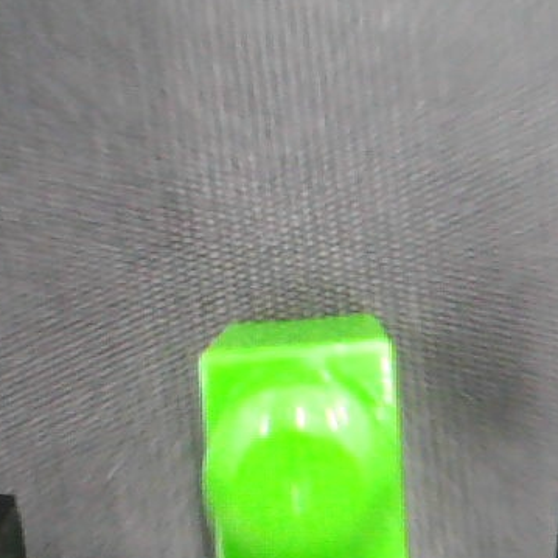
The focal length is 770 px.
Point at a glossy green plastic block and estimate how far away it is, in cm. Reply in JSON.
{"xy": [302, 408], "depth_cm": 10.3}
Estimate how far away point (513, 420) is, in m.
0.147
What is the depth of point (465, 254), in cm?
14.4
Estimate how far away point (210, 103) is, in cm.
14.4
